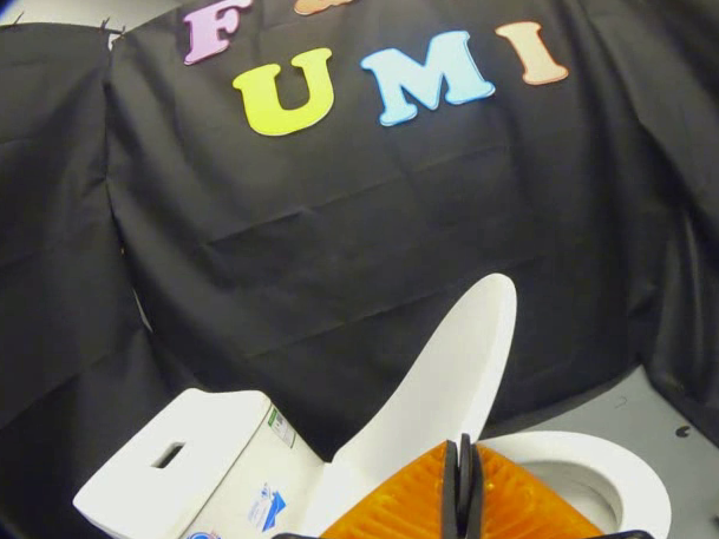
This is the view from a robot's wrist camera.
From where the picture was taken, the white ceramic cistern at x=198, y=475 is about 35.0 centimeters away.
Taking depth into account, the white ceramic cistern at x=198, y=475 and pixel x=623, y=196 are 127.4 centimeters apart.
From the look of it, pixel x=699, y=249 is 72.3 centimeters from the camera.
The distance separating pixel x=699, y=249 and pixel x=288, y=346 is roughly 121.9 centimeters.
